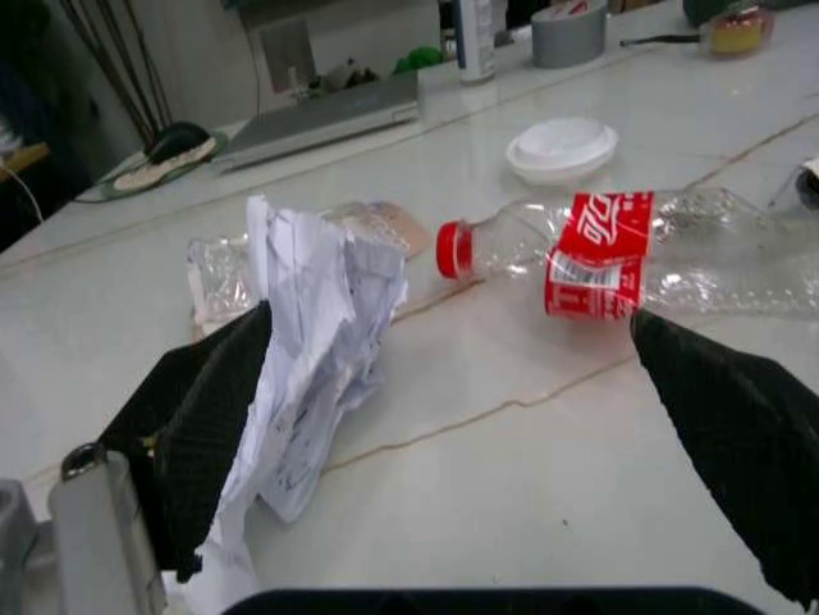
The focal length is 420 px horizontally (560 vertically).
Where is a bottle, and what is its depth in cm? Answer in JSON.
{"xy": [476, 31], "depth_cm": 59.4}
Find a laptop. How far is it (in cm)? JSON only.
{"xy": [385, 103], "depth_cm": 59.1}
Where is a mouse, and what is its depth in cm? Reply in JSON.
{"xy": [181, 137], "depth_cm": 74.4}
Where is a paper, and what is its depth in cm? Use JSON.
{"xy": [334, 287], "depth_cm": 21.5}
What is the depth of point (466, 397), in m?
0.235
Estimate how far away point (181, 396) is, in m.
0.083
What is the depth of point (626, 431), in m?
0.200
